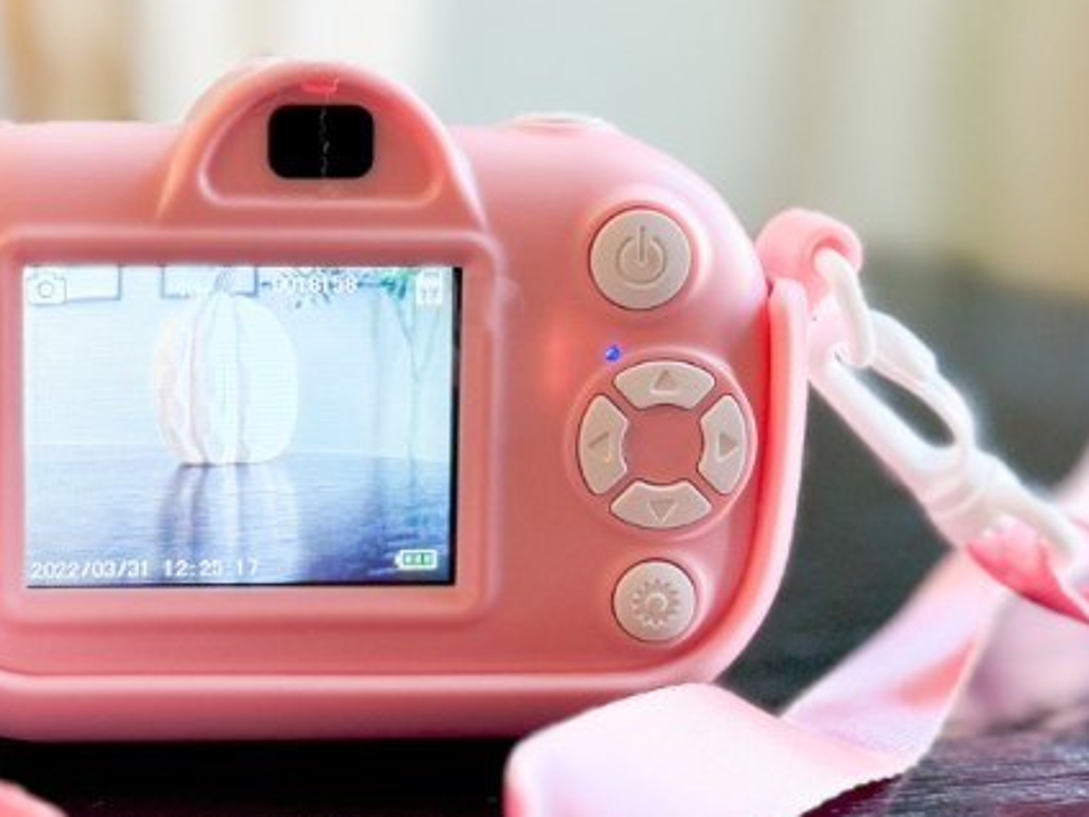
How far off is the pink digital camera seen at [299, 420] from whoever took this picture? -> Its depth is about 12.4 inches.
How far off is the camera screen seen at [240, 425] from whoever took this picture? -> Its depth is about 12.4 inches.
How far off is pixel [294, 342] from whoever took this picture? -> Its depth is about 12.4 inches.
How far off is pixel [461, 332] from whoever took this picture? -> Its depth is about 12.5 inches.
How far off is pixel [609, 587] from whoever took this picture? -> Its depth is about 12.6 inches.
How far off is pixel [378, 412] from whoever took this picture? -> Its depth is about 12.5 inches.
